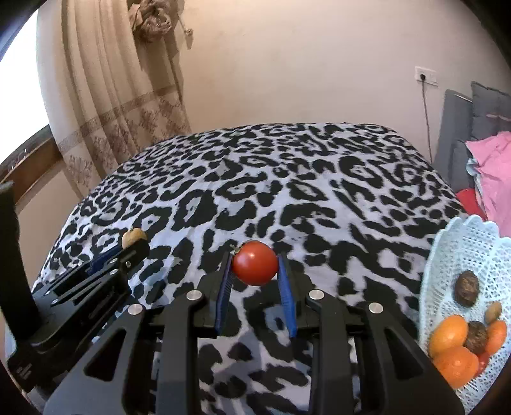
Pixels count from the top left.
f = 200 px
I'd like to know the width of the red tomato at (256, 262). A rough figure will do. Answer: 25 millimetres
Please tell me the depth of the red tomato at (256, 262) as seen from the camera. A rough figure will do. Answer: 105 millimetres
